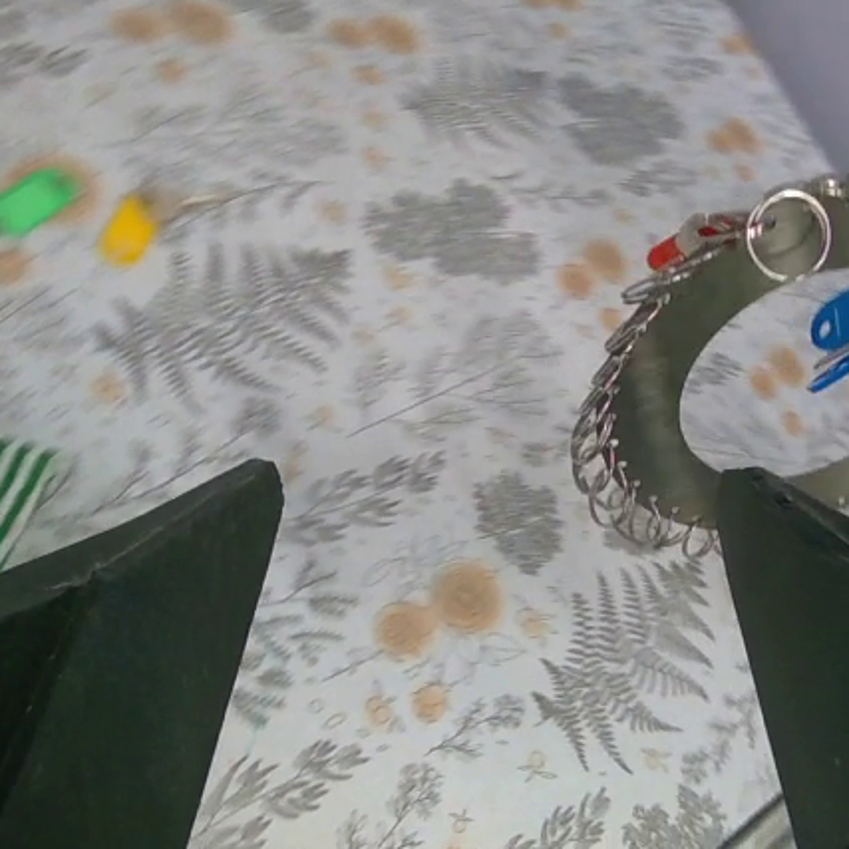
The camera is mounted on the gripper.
### With 12 o'clock as straight ahead, which is closer to the direction of the yellow key at (132,231) for a viewer in front of the camera looking back at it: 3 o'clock or 9 o'clock?
3 o'clock

### Which side of the image has the yellow key at (132,231) in it, left or right?
left

### If the gripper swept sideways toward the green key at (42,193), which of its sides, left or right, would the gripper reach last, as seen from the camera?
left

